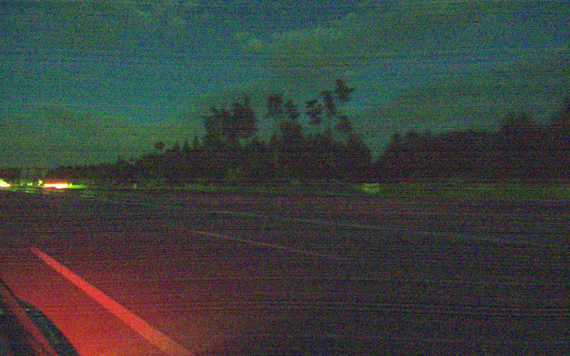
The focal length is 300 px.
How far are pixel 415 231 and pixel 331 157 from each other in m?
60.2

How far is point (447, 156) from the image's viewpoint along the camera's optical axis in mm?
50015

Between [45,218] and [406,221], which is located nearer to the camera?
[406,221]

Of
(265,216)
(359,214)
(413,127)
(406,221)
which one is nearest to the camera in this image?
(406,221)

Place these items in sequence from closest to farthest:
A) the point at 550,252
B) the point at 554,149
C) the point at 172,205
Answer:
the point at 550,252 → the point at 172,205 → the point at 554,149

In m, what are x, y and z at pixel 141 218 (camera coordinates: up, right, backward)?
(-1.66, -5.75, -12.24)

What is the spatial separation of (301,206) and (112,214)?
29.9 ft

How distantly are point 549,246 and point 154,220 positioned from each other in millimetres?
11757

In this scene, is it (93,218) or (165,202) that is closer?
(93,218)

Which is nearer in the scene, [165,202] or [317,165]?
[165,202]

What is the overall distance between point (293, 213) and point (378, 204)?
3.64 m

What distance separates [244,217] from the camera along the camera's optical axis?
12.0 metres

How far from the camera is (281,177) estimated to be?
229 ft

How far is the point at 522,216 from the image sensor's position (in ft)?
24.9

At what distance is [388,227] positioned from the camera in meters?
8.58

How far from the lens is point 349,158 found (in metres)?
72.7

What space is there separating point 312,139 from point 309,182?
1445 cm

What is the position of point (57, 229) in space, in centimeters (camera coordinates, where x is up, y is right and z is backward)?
(-166, -724, -959)

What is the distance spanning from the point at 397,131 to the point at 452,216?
70.4m

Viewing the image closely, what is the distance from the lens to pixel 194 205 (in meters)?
17.2

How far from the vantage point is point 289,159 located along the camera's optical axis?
77124 mm

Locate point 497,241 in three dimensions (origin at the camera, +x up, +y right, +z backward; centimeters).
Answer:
(-140, 485, -664)

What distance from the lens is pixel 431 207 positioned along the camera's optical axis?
902 cm
